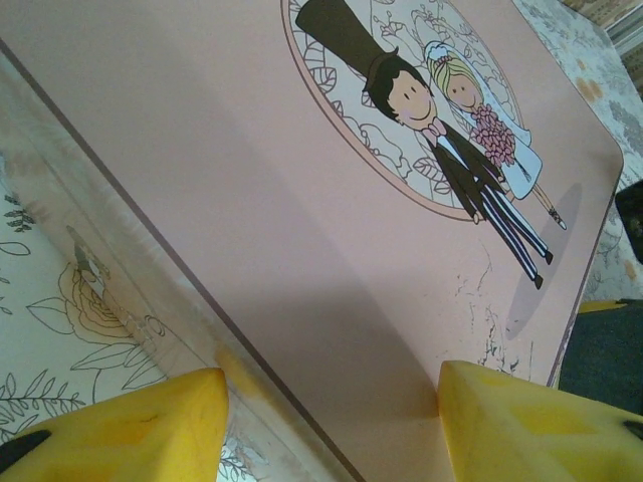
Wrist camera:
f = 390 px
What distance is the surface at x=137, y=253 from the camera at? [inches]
approximately 3.2 in
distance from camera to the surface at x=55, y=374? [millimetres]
approximately 128 mm
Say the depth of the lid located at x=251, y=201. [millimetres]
approximately 87 mm
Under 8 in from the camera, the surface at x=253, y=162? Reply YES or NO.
YES
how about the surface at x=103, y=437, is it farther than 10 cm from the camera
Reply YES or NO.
NO
